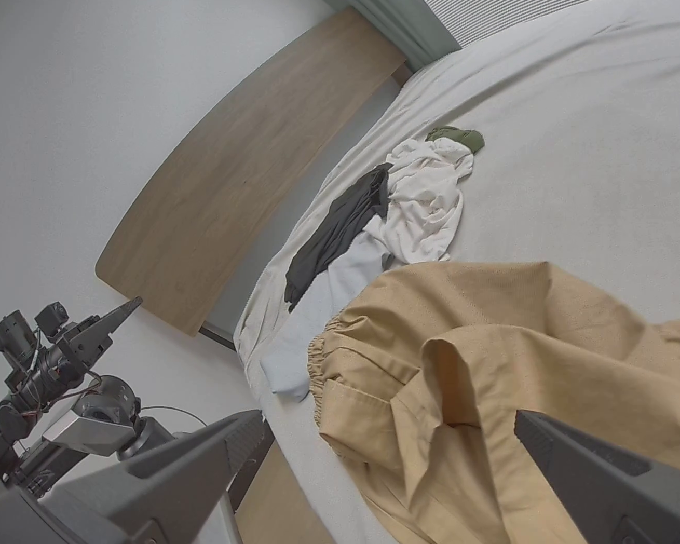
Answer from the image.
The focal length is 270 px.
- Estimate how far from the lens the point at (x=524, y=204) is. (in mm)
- 263 millimeters
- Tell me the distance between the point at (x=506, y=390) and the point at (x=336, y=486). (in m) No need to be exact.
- 0.24 meters
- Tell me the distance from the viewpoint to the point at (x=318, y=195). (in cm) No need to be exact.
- 94 centimeters
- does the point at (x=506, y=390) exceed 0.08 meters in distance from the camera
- yes
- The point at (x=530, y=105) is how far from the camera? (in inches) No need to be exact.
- 13 inches
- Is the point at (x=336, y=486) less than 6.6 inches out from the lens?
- no
